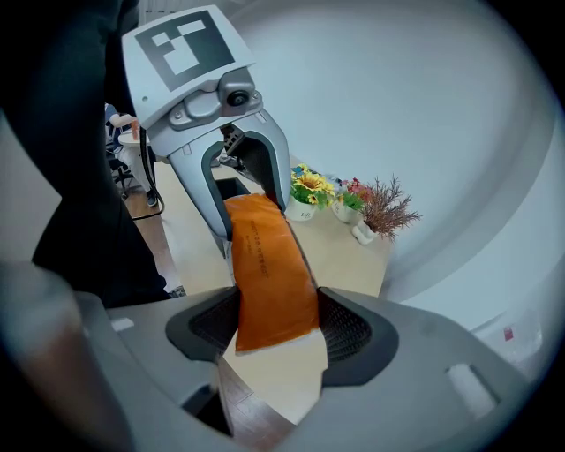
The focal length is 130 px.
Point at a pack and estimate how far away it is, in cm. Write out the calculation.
Pixel: (269, 278)
Edges: (233, 275), (309, 270)
Span in pixels = sqrt((309 - 233)^2 + (275 - 270)^2) = 76 px
Physical span ≈ 5.7 cm
Depth = focal length * physical span / span in pixels = 130 * 5.7 / 76 = 9.8 cm
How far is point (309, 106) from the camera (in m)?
0.830
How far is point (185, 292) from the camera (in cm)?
22.6
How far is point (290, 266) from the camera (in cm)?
9.7
